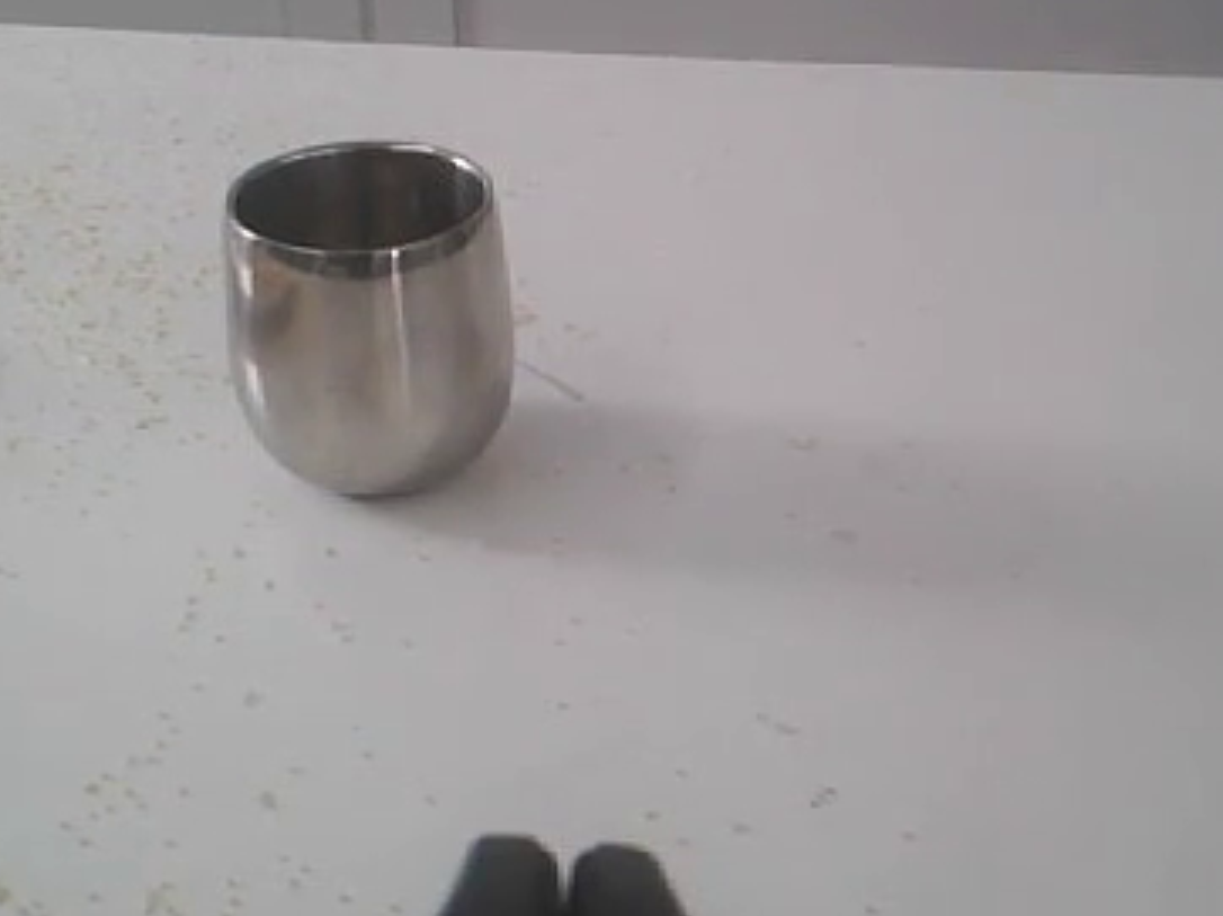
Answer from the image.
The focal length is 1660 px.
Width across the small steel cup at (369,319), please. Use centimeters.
7.6cm.
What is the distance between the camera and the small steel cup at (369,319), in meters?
0.417m.
